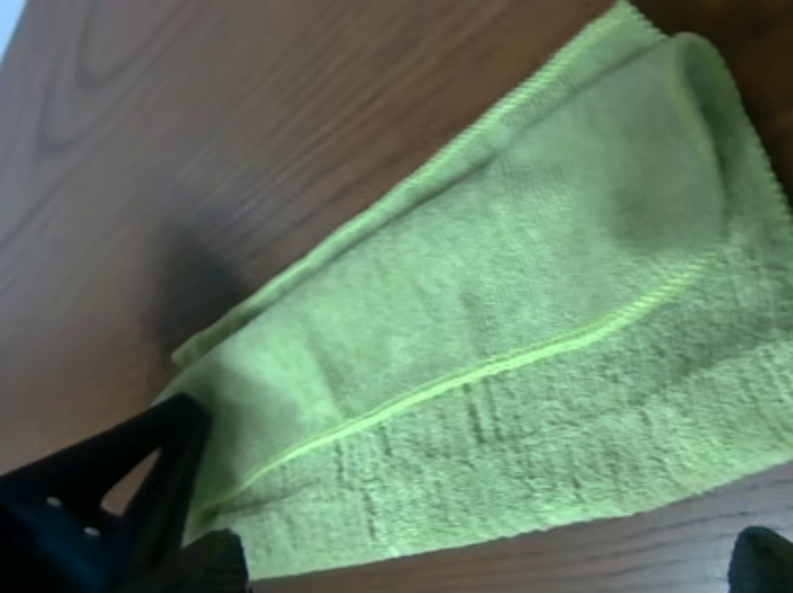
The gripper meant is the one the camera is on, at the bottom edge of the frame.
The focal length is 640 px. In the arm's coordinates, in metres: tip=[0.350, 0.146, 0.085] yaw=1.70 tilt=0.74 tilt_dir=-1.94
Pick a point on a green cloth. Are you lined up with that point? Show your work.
Green cloth: pixel (551, 348)
Where the gripper would land if lowered straight down: (687, 463)
Error right in the image ~ -0.041 m
Error up in the image ~ 0.026 m
Image right, in the arm's axes = (cos(yaw), sin(yaw)) = (cos(1.70), sin(1.70)) = (-0.129, 0.992)
Image up, in the arm's axes = (-sin(yaw), cos(yaw)) = (-0.992, -0.129)
Move = error right * image right + error up * image up = -0.041 * (-0.129, 0.992) + 0.026 * (-0.992, -0.129) = (-0.021, -0.044) m
Target = tip + move = (0.350, 0.146) + (-0.021, -0.044) = (0.329, 0.102) m
Length of the move = sqrt((-0.021)**2 + (-0.044)**2) = 0.049 m
Lined up (within 0.02 m)? 0.049 >= 0.02, so no
